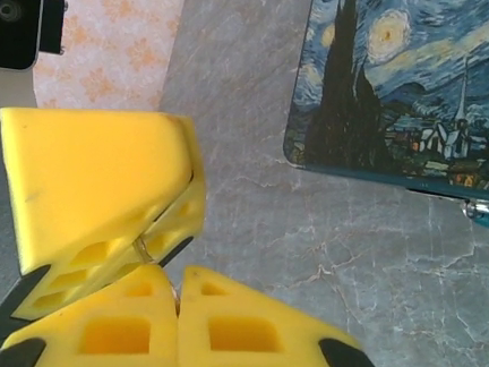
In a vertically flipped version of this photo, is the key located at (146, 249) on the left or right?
Left.
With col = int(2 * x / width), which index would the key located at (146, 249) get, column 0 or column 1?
Column 0.
